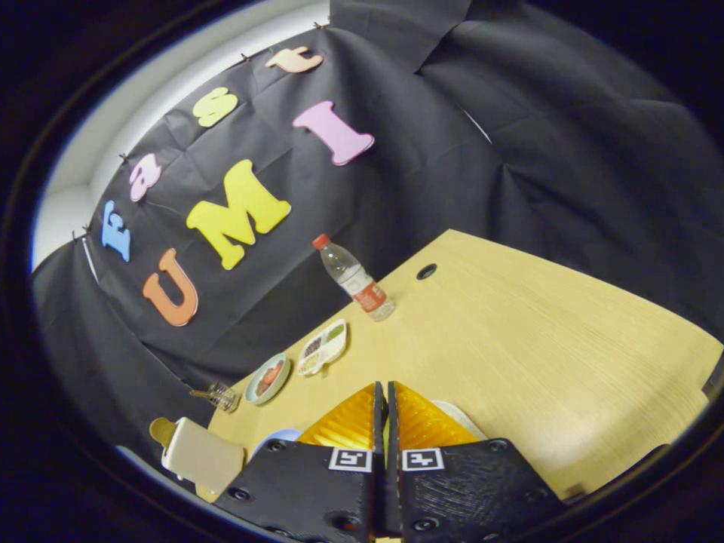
Depth-wise, of the spot at (527, 371) and the spot at (260, 184), the nearer is the spot at (527, 371).
In this image, the depth of the spot at (486, 231) is roughly 0.805 meters.
The depth at the spot at (304, 117) is 0.692 meters.
Taking depth into account, the spot at (527, 371) and the spot at (304, 117) are 0.997 meters apart.
The segment joining the spot at (441, 173) and the spot at (486, 231) has a length of 0.296 meters.
The spot at (441, 173) lies at roughly 0.752 meters from the camera.
